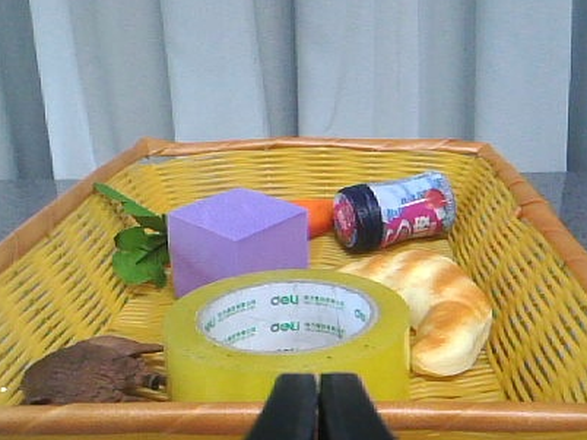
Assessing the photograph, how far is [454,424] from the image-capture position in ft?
0.694

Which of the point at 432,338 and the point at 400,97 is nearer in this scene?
the point at 432,338

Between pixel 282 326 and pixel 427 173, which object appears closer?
pixel 282 326

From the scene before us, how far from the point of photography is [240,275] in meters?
0.359

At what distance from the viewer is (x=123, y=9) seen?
693mm

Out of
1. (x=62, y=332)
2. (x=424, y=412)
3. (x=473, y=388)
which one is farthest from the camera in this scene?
(x=62, y=332)

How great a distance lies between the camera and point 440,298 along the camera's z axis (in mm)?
365

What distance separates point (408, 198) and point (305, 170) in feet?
0.326

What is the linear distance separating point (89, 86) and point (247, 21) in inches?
6.71

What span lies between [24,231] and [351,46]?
392 millimetres

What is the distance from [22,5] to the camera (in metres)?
0.711

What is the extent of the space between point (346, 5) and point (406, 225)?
0.259 m

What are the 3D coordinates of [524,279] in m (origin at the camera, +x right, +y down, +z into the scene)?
(0.120, 0.031, 0.369)

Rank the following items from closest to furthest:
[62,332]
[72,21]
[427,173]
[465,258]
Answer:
1. [62,332]
2. [465,258]
3. [427,173]
4. [72,21]

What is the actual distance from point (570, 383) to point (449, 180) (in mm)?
277

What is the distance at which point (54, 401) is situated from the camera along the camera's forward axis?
29.4 centimetres

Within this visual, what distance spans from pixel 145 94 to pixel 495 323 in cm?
47.1

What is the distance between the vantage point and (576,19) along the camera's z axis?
27.18 inches

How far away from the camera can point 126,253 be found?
44.8 centimetres

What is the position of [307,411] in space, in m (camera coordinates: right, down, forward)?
(0.002, 0.026, 0.096)

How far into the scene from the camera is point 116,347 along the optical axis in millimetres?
328

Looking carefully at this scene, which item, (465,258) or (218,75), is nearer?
(465,258)

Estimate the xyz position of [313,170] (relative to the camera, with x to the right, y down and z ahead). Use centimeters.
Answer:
(1.5, -3.8, 55.8)
